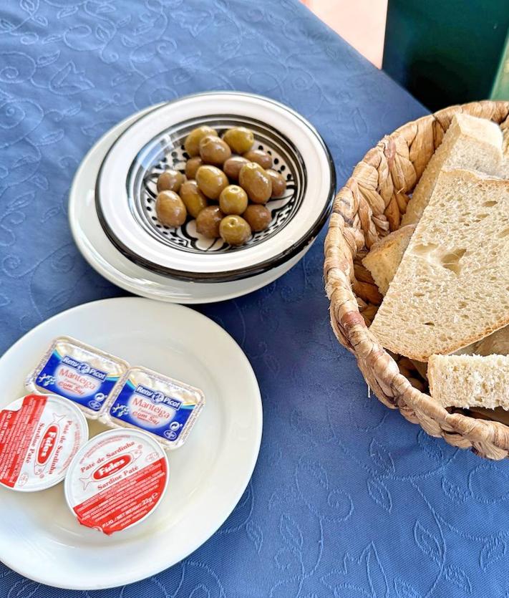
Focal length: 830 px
Question: How far is the butter packet at pixel [77, 374] away from the white plate at pixel [124, 266] in mm? Roughly is fine. Reply in plain English.
Answer: Straight-line distance, the butter packet at pixel [77, 374] to the white plate at pixel [124, 266]: 78 mm.

Question: Taking depth into account, what's the distance between the sliced bread at pixel [387, 256] and the plastic portion container at pixel [117, 480] in mm? Roughly is fine. Answer in a sentence.
Answer: A straight line from the sliced bread at pixel [387, 256] to the plastic portion container at pixel [117, 480] would be 196 mm long.

Question: What is the distance between the camera and the plastic portion container at pixel [117, 480] in mm? Roughly is fine. Answer in a sentence.
Answer: The distance between the lens and the plastic portion container at pixel [117, 480] is 452 mm.

Question: Distance between point [448, 222] and the black and white patterned bowl at pixel [169, 152] please
[mm] Roughly is fine. Answer in a sentence.
Answer: Going straight from point [448, 222] to the black and white patterned bowl at pixel [169, 152] covers 203 mm.

